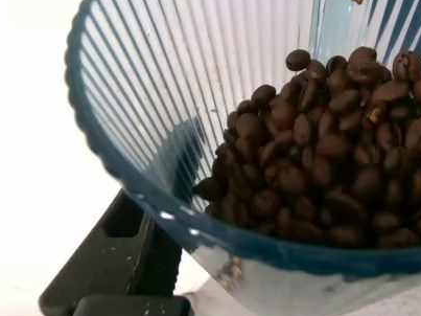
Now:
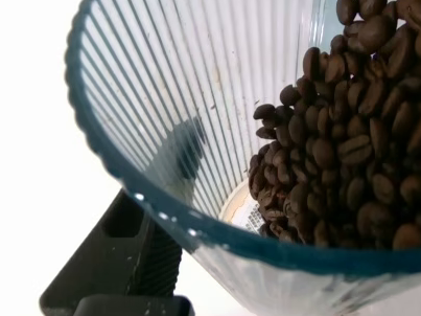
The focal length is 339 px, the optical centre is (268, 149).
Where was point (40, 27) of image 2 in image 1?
out of view
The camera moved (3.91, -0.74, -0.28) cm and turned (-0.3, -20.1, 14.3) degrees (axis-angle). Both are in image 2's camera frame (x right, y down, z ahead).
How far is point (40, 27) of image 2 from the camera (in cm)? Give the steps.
Same point in image 1: out of view, so can't triangulate
Estimated depth ~ 33.4 cm
